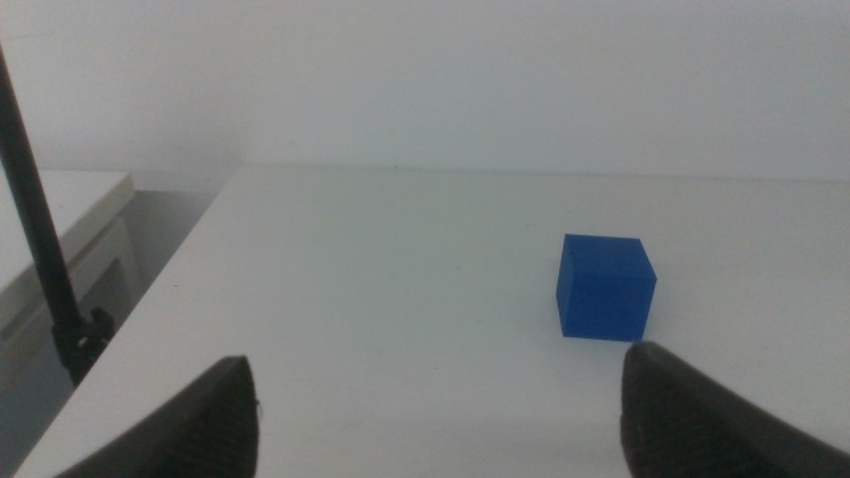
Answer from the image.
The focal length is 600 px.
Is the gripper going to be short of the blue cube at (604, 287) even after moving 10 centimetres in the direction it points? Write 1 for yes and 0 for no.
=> 1
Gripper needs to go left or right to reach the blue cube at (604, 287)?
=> Right.
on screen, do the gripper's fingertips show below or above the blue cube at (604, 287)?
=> Below.
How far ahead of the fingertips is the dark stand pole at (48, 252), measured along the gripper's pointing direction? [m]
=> 0.266 metres.
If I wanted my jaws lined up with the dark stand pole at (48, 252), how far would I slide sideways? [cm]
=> 24.9 centimetres to the left.
